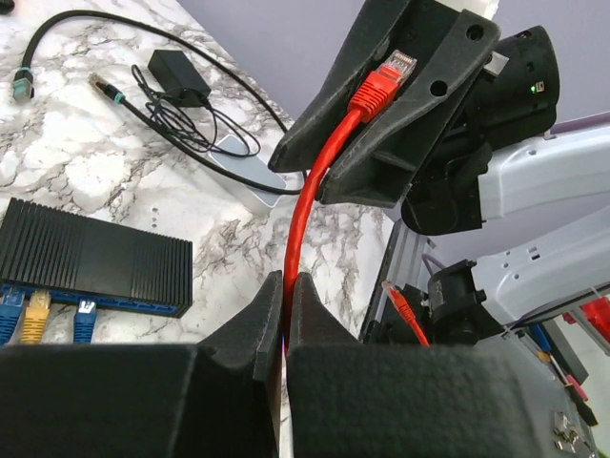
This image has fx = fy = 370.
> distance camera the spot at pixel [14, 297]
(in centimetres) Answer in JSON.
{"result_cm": 24.5}
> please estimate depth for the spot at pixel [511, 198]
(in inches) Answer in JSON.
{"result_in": 11.8}
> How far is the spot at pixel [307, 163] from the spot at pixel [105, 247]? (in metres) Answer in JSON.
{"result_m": 0.201}
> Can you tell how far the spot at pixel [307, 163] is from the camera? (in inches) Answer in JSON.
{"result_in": 7.1}
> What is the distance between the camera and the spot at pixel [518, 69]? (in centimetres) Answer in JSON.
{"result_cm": 24.0}
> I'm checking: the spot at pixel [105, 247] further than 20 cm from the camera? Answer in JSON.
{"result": true}
